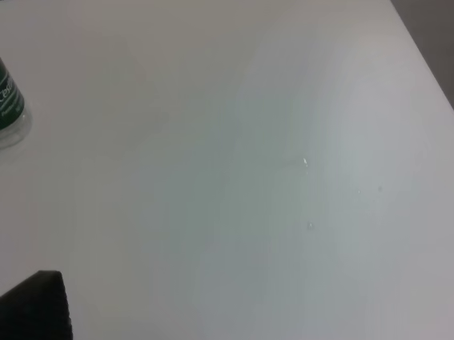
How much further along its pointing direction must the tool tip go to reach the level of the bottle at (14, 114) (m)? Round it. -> 0.34 metres
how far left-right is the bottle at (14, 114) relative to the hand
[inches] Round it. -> 9 inches to the left
